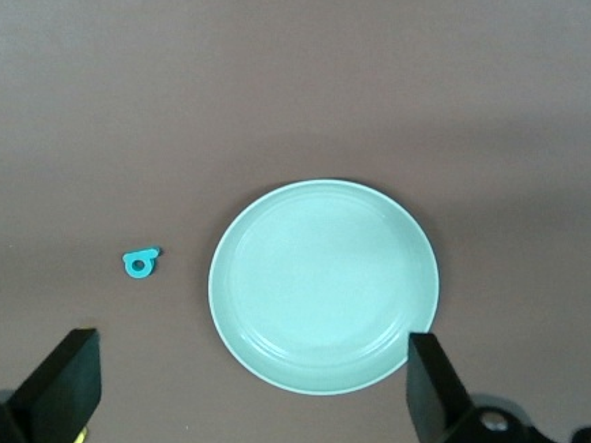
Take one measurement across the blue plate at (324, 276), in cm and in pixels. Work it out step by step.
Real span ≈ 19.7 cm
Edge pixels: (257, 375), (387, 197)
Apparent span = sqrt((387 - 257)^2 + (375 - 197)^2) = 220 px
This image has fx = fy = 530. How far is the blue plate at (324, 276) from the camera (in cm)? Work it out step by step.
Distance = focal length * real span / apparent span = 530 * 19.7 / 220 = 47.5 cm
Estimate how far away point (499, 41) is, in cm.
44.1
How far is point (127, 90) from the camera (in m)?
0.45
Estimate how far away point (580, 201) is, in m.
0.47
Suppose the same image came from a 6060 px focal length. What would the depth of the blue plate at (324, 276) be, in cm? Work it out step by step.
Distance = focal length * real span / apparent span = 6060 * 19.7 / 220 = 542.6 cm
